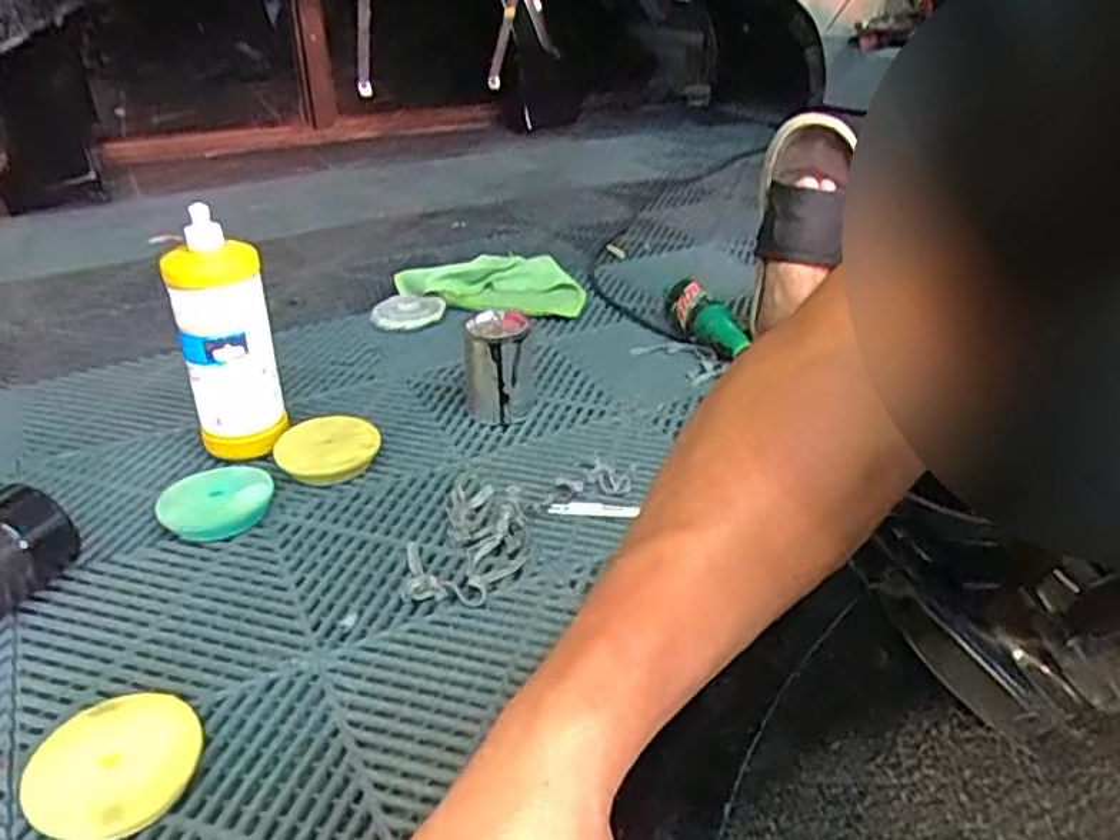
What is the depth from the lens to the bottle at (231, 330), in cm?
81.0
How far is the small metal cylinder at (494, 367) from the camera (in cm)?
90.8
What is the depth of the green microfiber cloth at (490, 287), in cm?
117.2
